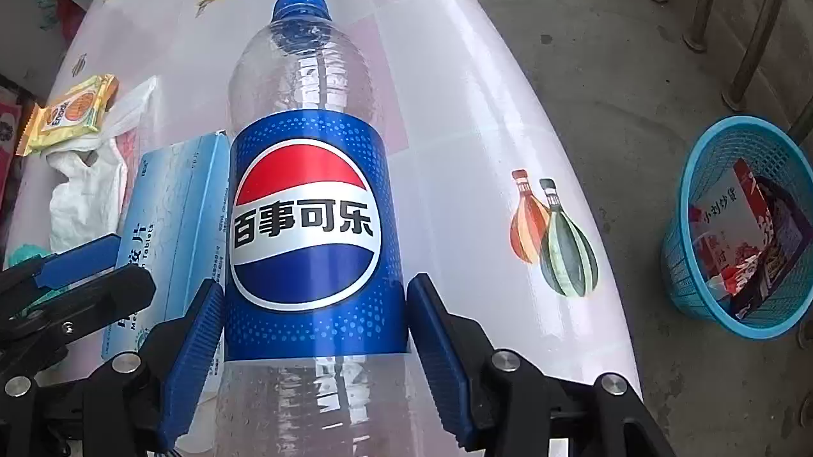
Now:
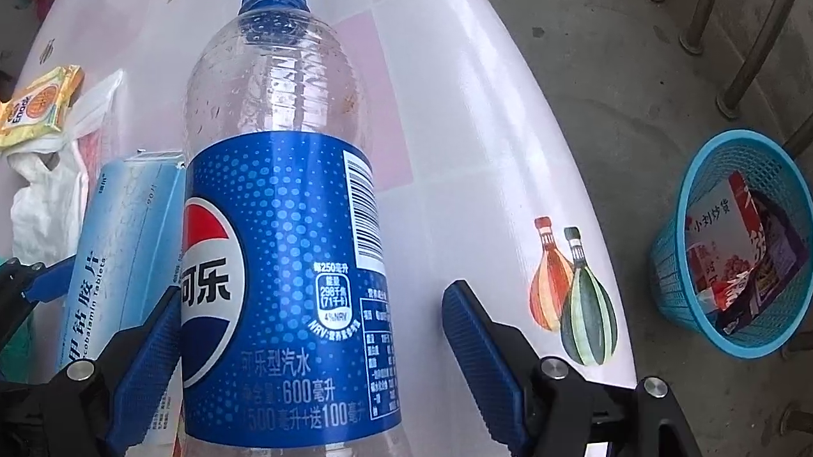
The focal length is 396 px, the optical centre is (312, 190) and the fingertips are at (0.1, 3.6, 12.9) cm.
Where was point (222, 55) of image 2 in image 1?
[257, 55]
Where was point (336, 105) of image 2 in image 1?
[353, 91]
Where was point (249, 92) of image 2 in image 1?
[282, 83]
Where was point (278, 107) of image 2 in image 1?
[306, 92]
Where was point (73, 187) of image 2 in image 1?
[113, 178]
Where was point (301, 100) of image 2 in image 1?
[324, 87]
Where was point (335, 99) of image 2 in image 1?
[352, 86]
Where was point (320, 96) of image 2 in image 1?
[340, 84]
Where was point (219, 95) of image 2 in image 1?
[257, 85]
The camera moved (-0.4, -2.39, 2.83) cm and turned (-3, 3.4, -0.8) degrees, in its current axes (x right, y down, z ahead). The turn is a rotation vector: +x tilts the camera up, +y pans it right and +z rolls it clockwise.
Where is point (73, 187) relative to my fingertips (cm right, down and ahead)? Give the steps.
Same point in image 1: (113, 178)
Lens distortion: significant, but it mostly cancels in the depth
Without the rotation = (113, 178) rotated by (3, -3.4, 0.8) degrees = (82, 153)
Parallax in y = 153 - 187 = -34 px
Pixels from centre = 153 - 190 = -37 px
Depth = (focal length * move down - pixels from centre * move ahead) / parallax = (396 * (-2.39) - (-37) * 2.83) / (-34) = (-946.44 - (-104.71)) / (-34) = -841.73 / (-34) = 24.8 cm
Right of the camera: about -17.3 cm
Down from the camera: about -0.2 cm
Offset = (right, down, depth) - fingertips = (-17.3, -0.2, 24.8) - (0.1, 3.6, 12.9) = (-17.4, -3.8, 11.9) cm
Would closing now pinch that exact spot? no
